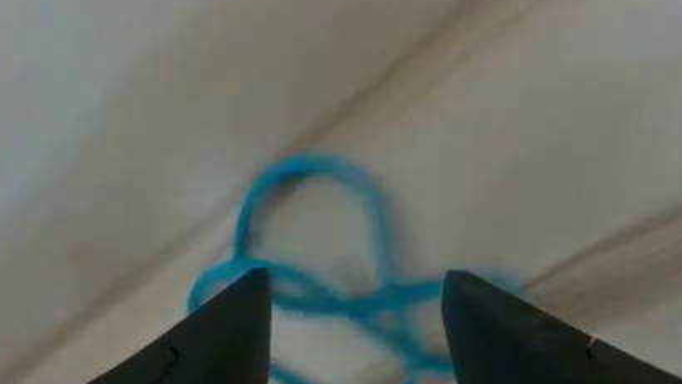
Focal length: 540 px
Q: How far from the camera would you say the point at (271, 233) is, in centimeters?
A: 11.3 cm.
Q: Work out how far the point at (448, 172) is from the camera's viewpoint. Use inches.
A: 4.1 in.
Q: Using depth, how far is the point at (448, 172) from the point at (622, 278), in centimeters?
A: 4.5 cm.
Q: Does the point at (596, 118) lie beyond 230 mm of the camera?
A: No.
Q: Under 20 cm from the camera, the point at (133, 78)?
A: Yes.
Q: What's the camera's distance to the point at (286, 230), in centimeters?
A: 11.3 cm.
